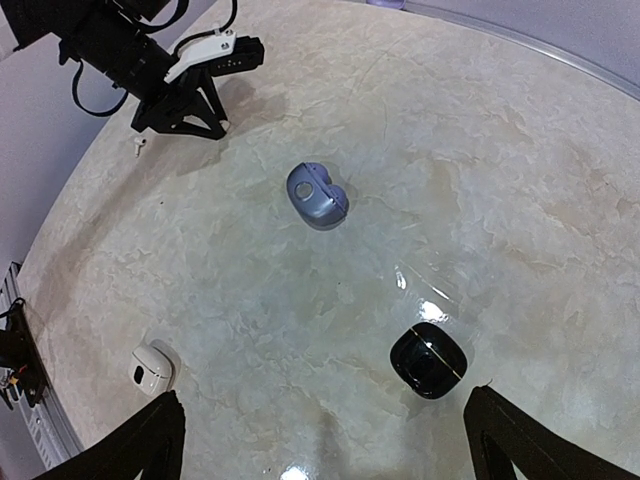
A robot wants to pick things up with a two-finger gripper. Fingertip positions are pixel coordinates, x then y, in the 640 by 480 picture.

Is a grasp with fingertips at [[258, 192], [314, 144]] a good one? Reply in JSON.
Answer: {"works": false, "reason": "misses"}

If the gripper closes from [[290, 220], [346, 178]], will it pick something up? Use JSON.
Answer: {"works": true}

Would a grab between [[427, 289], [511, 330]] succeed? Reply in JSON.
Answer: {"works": false, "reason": "misses"}

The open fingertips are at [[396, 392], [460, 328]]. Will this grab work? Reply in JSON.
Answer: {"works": true}

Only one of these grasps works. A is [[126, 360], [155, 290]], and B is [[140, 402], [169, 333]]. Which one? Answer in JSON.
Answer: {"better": "B", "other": "misses"}

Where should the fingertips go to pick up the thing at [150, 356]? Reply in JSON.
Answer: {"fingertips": [[155, 337], [156, 404]]}

